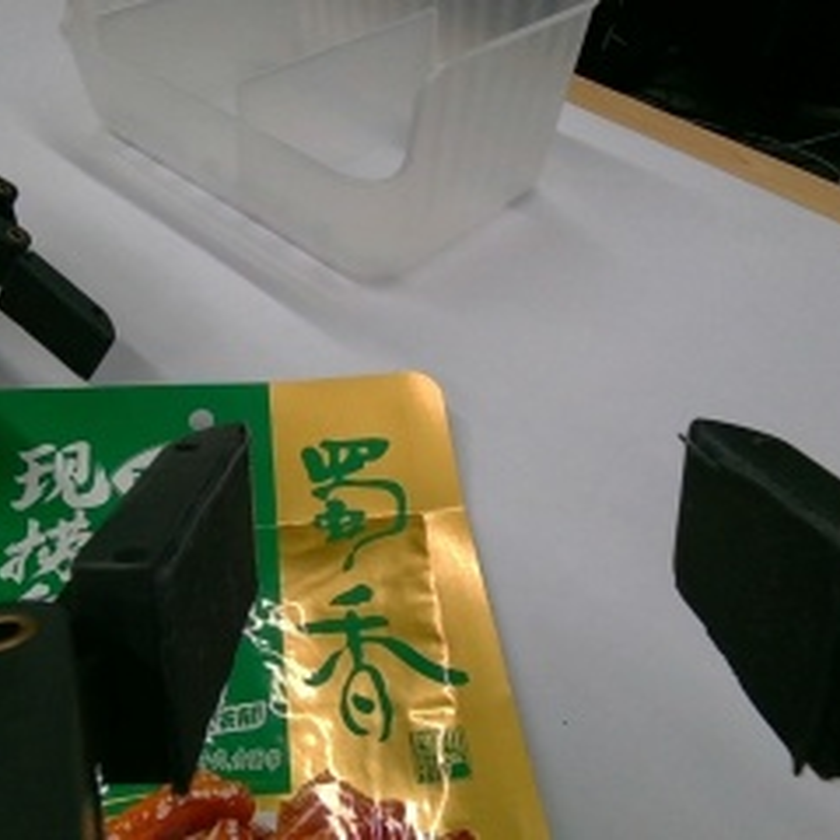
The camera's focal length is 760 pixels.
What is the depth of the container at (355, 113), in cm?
38.1
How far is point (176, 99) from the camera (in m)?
0.34
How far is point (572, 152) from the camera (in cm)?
40.7
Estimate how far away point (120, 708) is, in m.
0.07
